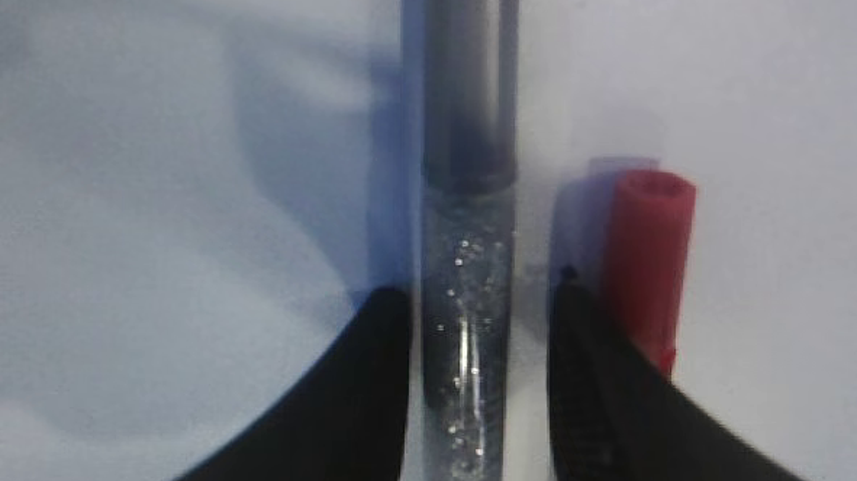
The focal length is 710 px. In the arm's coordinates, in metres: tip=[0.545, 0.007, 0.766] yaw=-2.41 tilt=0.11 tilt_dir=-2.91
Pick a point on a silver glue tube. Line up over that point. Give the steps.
Silver glue tube: at (467, 176)
Going straight down, the gripper lands at: (478, 340)
Error right in the picture ~ -0.003 m
Error up in the picture ~ 0.036 m
Picture right, in the arm's axes = (cos(yaw), sin(yaw)) = (cos(-2.41), sin(-2.41)) = (-0.744, -0.668)
Picture up, in the arm's axes = (-sin(yaw), cos(yaw)) = (0.668, -0.744)
Move = error right * picture right + error up * picture up = -0.003 * (-0.744, -0.668) + 0.036 * (0.668, -0.744) = (0.026, -0.025) m
New position = tip + move = (0.545, 0.007) + (0.026, -0.025) = (0.571, -0.018) m
Length of the move = sqrt(0.026**2 + (-0.025)**2) = 0.036 m
Already lined up (within 0.02 m)? 0.036 >= 0.02, so no
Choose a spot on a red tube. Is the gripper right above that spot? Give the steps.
Red tube: at (644, 261)
Going straight down, the gripper lands at: (478, 340)
Error right in the picture ~ 0.025 m
Error up in the picture ~ 0.018 m
Picture right, in the arm's axes = (cos(yaw), sin(yaw)) = (cos(-2.41), sin(-2.41)) = (-0.744, -0.668)
Picture up, in the arm's axes = (-sin(yaw), cos(yaw)) = (0.668, -0.744)
Move = error right * picture right + error up * picture up = 0.025 * (-0.744, -0.668) + 0.018 * (0.668, -0.744) = (-0.007, -0.030) m
New position = tip + move = (0.545, 0.007) + (-0.007, -0.030) = (0.538, -0.023) m
Length of the move = sqrt((-0.007)**2 + (-0.030)**2) = 0.031 m
Lined up (within 0.02 m)? 0.031 >= 0.02, so no
